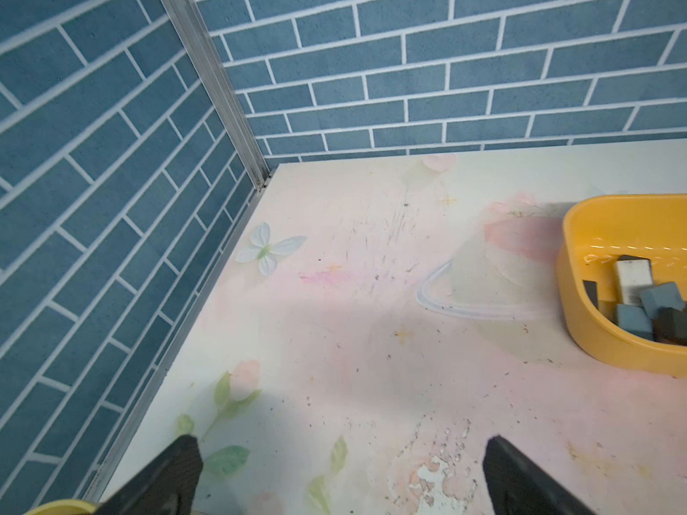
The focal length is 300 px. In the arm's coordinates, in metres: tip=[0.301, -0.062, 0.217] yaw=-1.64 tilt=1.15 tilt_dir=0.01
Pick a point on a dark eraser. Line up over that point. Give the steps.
Dark eraser: at (683, 330)
Going straight down, the gripper lands at: (388, 486)
Gap right in the image: about 0.257 m
Gap up in the image: about 0.094 m
Image right, in the arm's axes = (cos(yaw), sin(yaw)) = (cos(-1.64), sin(-1.64)) = (-0.069, -0.998)
Image up, in the arm's axes = (-sin(yaw), cos(yaw)) = (0.998, -0.069)
Move = gap right * image right + gap up * image up = 0.257 * (-0.069, -0.998) + 0.094 * (0.998, -0.069) = (0.076, -0.263) m
Target = tip + move = (0.301, -0.062) + (0.076, -0.263) = (0.377, -0.325) m
Distance to move = sqrt(0.076^2 + (-0.263)^2) = 0.274 m
Lined up before the move (within 0.02 m)? 0.274 >= 0.02, so no
